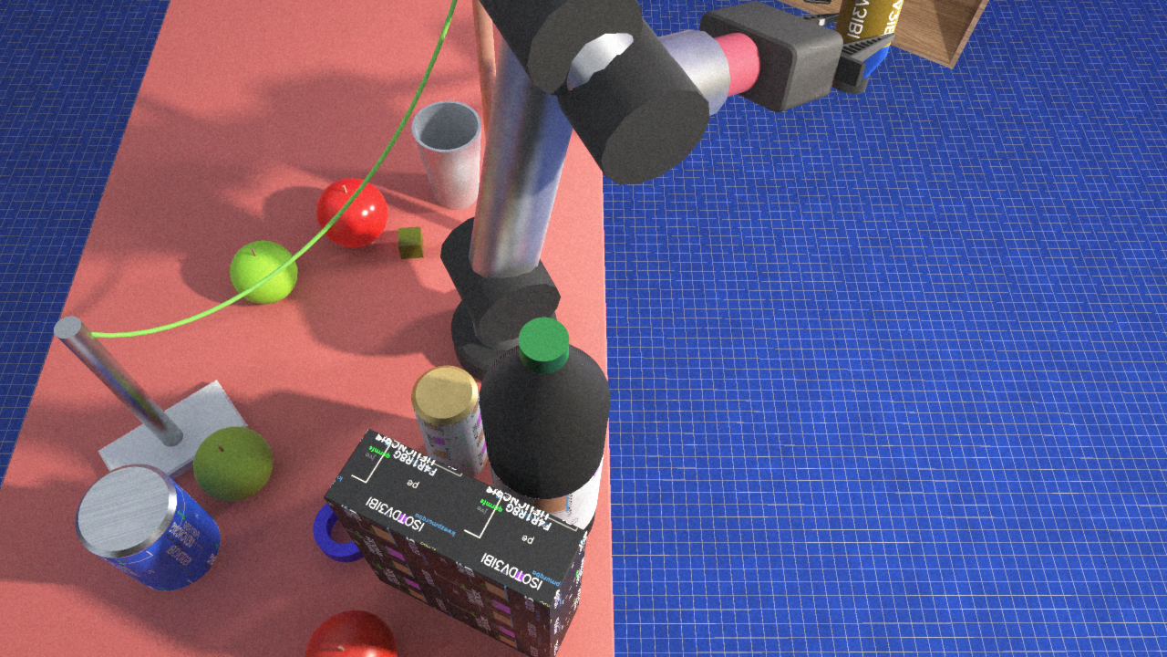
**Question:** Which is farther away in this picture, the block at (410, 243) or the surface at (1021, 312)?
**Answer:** surface at (1021, 312)

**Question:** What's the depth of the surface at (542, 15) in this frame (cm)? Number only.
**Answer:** 49.3

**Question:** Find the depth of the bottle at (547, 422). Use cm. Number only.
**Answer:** 53.9

